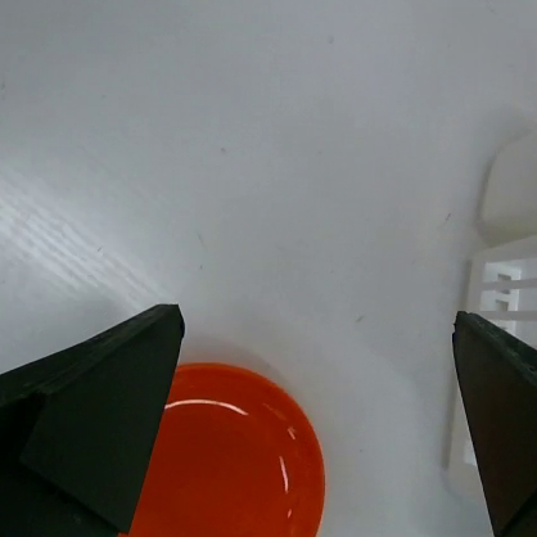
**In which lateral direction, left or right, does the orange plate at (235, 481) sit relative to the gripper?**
Left.

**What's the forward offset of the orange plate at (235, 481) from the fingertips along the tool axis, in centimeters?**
0.6 centimeters.

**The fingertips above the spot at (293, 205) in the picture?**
No.

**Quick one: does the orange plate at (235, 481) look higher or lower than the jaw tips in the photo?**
Lower.

